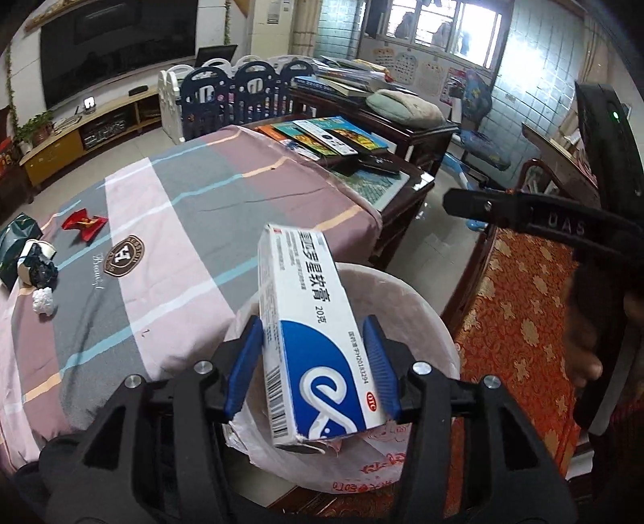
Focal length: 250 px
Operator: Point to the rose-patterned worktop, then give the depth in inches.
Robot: I don't see the rose-patterned worktop anywhere in the frame.
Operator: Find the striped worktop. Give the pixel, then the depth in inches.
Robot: [181, 249], 13 in
